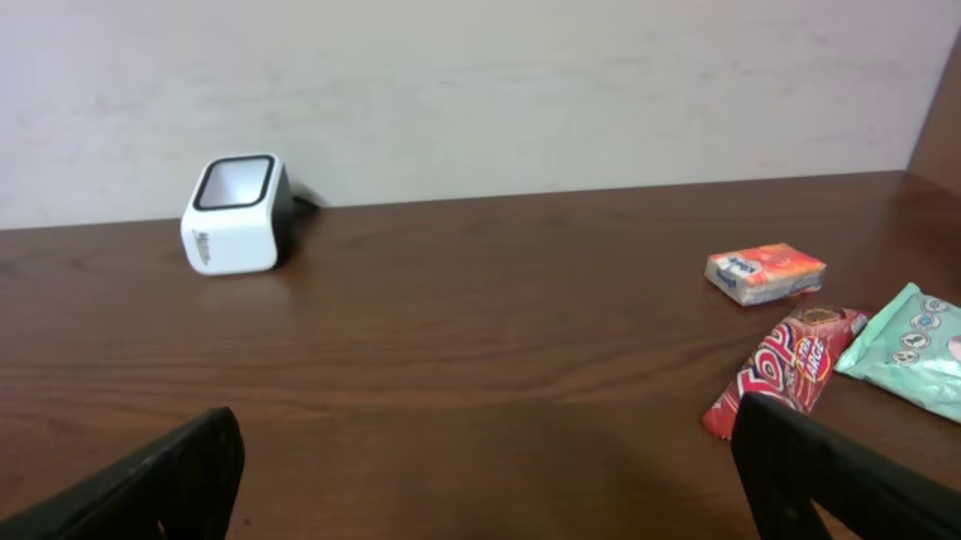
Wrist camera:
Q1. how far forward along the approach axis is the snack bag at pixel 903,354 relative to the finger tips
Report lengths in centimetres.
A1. 18.2

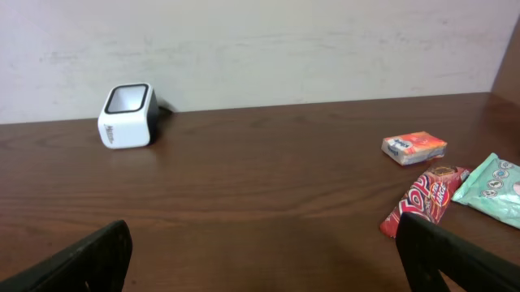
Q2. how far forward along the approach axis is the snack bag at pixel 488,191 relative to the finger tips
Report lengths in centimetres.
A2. 18.2

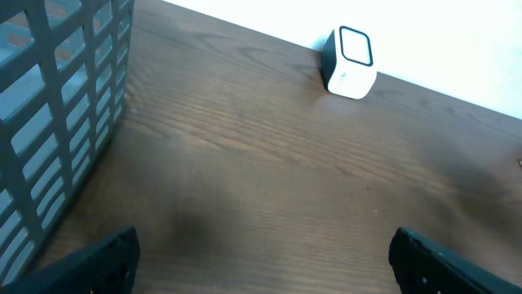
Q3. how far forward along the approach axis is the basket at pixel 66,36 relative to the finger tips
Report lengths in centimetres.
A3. 6.0

